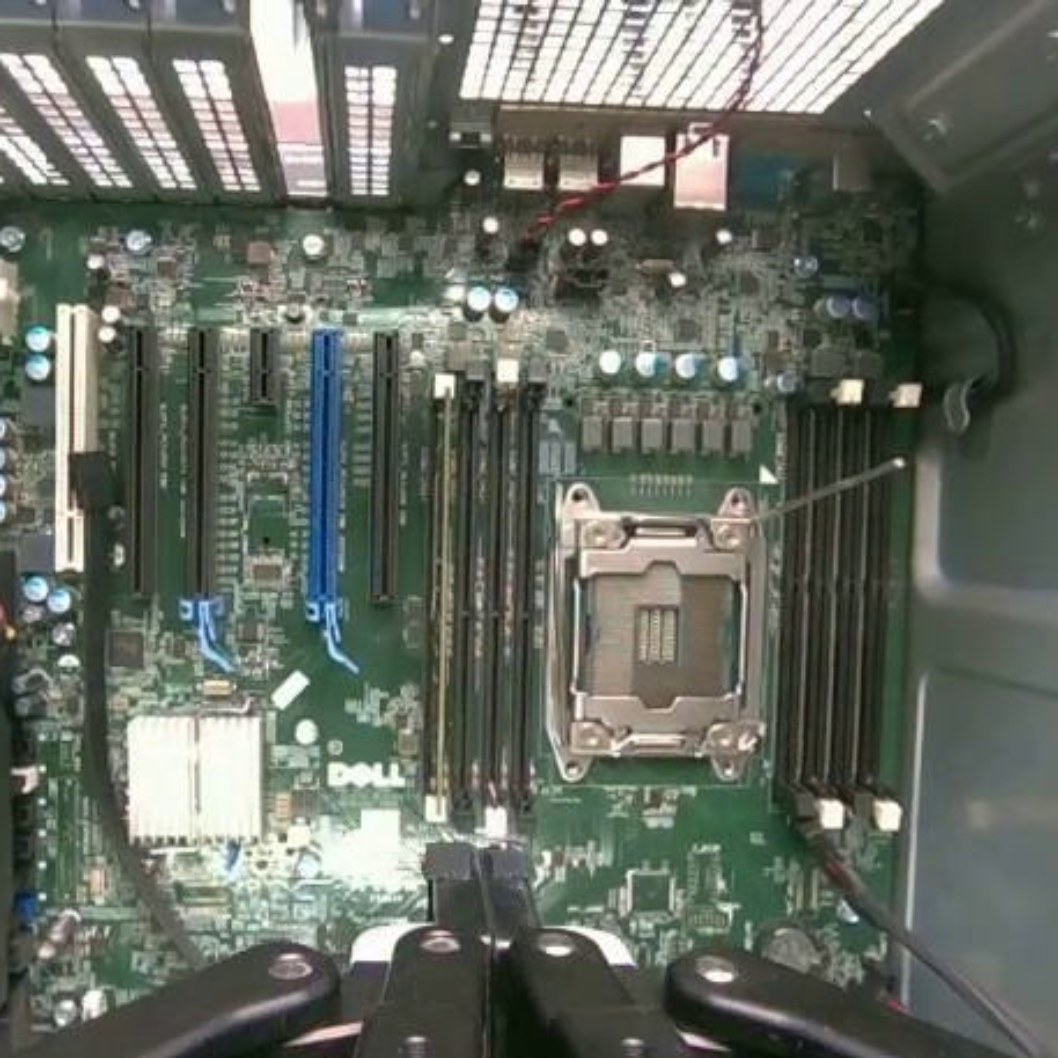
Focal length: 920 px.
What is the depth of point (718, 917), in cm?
32.4
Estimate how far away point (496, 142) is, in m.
0.291
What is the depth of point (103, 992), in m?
0.313
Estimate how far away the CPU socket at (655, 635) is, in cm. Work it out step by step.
Physical size ≈ 8.3 cm
Endpoints: (653, 755), (658, 514)
Size in pixels = √((658 - 653)² + (755 - 514)²) = 241 px
Distance from the camera = focal length × physical size / size in pixels = 920 × 8.3 / 241 = 31.7 cm
